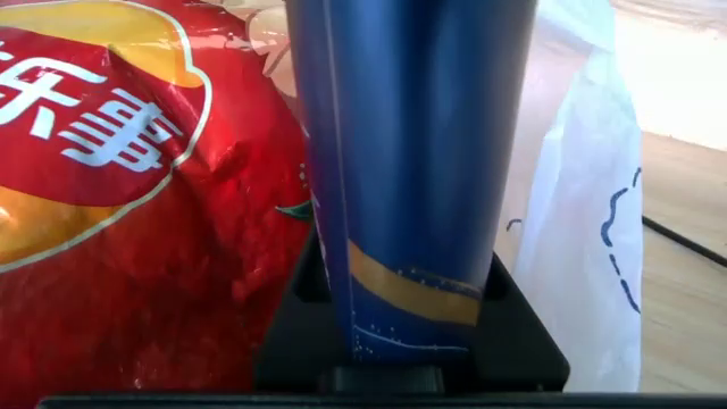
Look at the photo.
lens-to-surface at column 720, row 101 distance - 32.6 cm
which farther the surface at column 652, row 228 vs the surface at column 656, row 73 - the surface at column 656, row 73
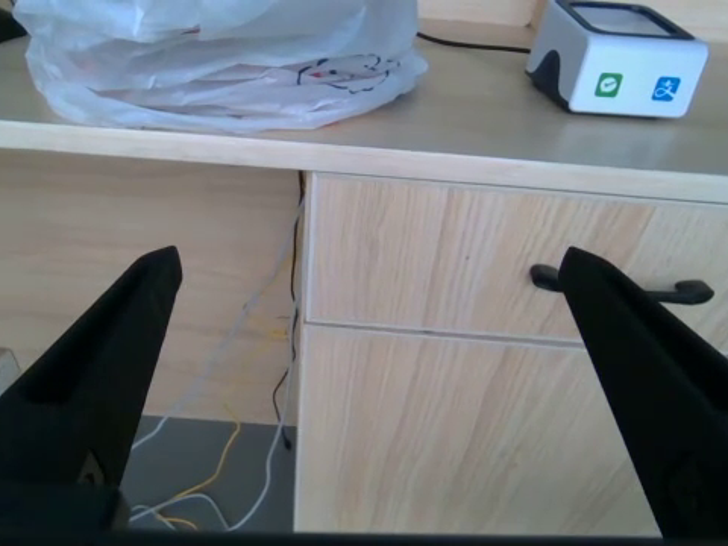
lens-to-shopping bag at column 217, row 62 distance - 27.5 cm
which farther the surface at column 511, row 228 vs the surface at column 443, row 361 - the surface at column 443, row 361
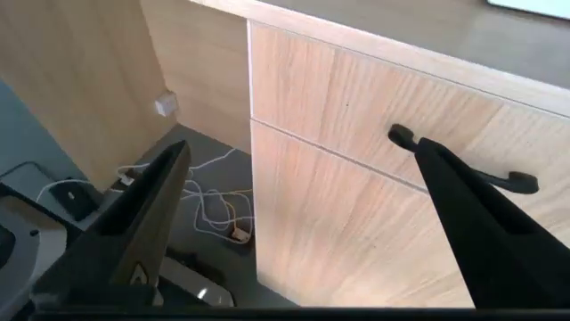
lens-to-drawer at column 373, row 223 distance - 41.8 cm
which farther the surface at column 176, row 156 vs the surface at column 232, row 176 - the surface at column 232, row 176
